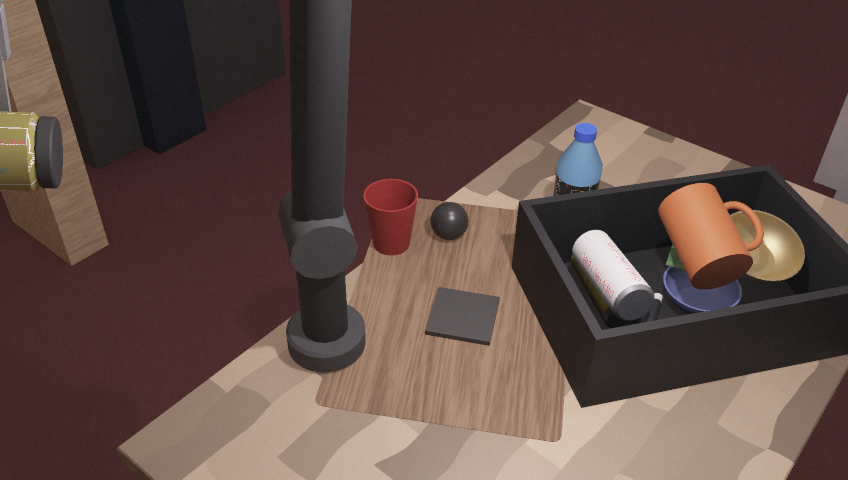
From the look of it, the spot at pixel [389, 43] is 305.9 centimeters from the camera.
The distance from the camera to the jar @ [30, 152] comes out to 75.2 centimeters.
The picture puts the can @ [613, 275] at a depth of 100.1 centimeters.
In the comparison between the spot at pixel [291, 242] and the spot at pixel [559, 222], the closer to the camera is the spot at pixel [291, 242].
